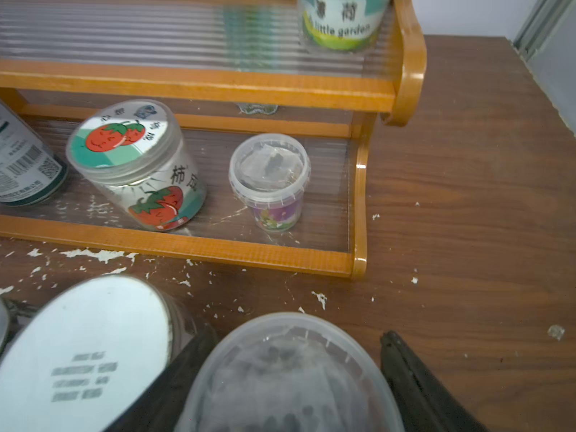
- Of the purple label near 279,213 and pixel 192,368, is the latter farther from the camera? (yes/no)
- no
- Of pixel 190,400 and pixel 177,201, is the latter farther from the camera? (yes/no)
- yes
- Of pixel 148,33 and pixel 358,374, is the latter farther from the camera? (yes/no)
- no
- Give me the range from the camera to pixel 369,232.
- 10.3 in
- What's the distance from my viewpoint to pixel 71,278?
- 9.8 in
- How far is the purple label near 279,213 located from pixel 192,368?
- 5.9 in
